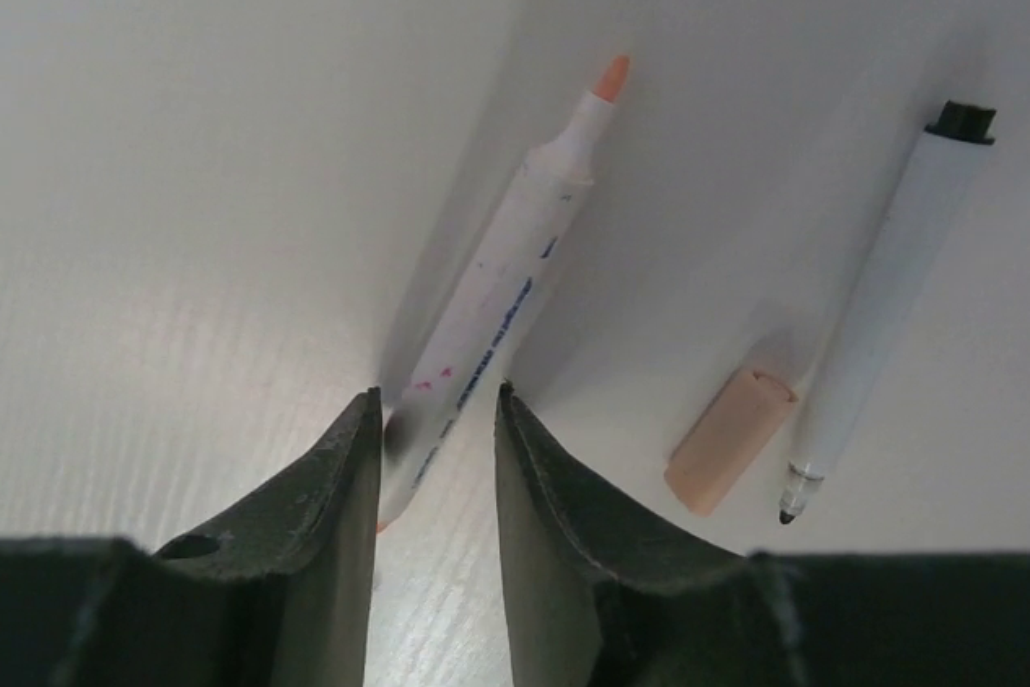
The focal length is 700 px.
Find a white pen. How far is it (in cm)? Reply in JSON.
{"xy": [544, 199], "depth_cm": 12.8}
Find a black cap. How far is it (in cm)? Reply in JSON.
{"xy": [965, 119], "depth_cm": 10.9}
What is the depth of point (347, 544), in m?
0.084
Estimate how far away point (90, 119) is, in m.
0.135
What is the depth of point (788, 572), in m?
0.034
